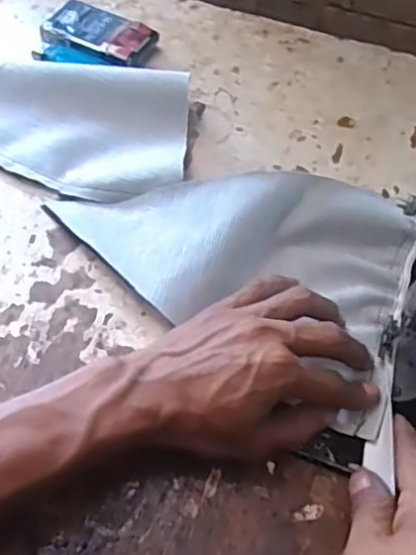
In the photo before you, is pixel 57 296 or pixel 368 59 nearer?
pixel 57 296

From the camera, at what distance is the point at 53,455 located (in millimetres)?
326

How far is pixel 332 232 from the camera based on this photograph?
19.13 inches

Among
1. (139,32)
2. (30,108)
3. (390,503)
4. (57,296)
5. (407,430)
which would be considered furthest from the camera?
(139,32)

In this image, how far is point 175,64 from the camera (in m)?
0.598

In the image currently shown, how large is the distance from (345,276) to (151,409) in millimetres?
192

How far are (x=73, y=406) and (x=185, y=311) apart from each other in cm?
12.0

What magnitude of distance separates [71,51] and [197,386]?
1.193 ft

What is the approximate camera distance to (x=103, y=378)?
1.184 ft

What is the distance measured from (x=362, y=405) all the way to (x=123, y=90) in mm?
316

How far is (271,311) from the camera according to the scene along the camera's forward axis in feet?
1.330

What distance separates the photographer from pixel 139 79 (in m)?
0.533

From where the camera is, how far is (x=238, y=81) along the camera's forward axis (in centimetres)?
58.8

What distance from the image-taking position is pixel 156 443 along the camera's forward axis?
357mm

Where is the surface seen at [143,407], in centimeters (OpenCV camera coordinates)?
(-3.7, 7.3, 35.5)

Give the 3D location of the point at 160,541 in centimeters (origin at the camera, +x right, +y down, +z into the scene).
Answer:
(-2.7, 15.1, 36.4)

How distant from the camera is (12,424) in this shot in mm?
325

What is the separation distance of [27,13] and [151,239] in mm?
315

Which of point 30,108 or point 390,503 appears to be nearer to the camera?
point 390,503

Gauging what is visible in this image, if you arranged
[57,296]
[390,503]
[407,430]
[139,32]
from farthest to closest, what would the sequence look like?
[139,32], [57,296], [407,430], [390,503]

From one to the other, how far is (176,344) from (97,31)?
0.344 meters

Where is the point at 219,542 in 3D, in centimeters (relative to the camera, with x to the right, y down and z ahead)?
(0.6, 15.2, 36.8)

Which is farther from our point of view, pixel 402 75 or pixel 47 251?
pixel 402 75
